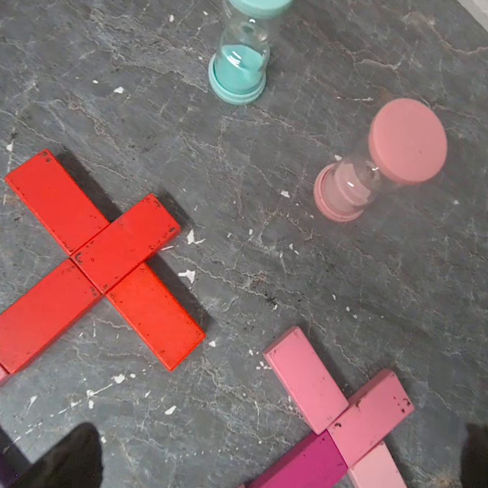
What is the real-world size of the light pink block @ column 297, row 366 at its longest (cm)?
about 6.1 centimeters
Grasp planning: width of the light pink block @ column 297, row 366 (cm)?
about 2.8 centimeters
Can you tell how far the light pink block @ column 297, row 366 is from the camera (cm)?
about 24.4 centimeters
